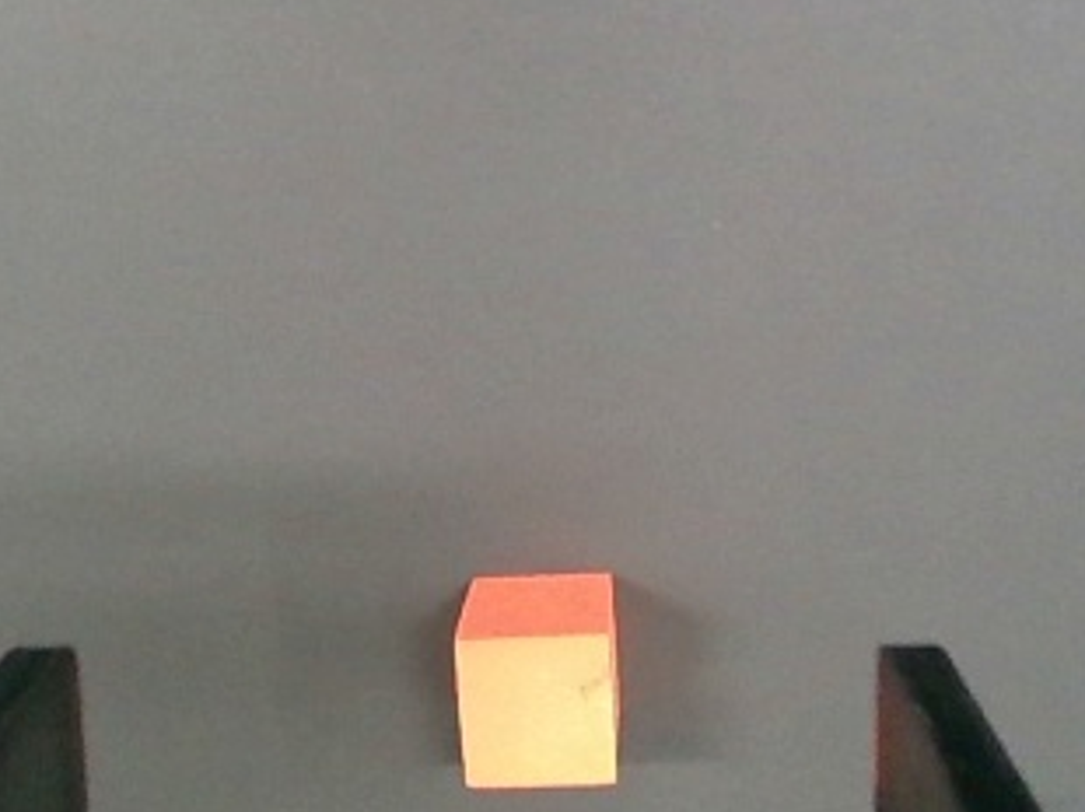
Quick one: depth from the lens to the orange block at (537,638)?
53.4 centimeters

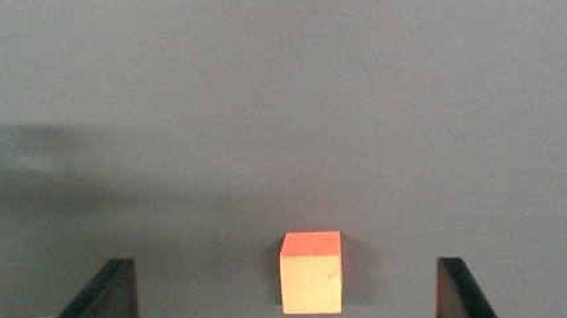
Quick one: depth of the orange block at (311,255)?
52.6 centimeters

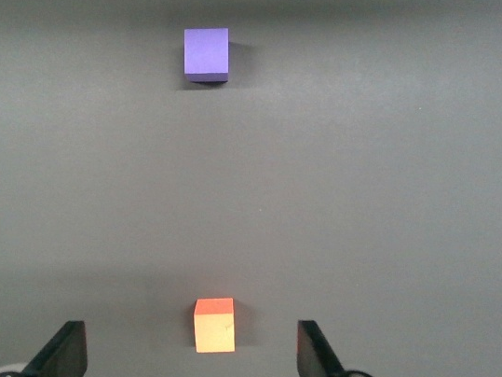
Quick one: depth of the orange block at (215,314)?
56.5 centimeters

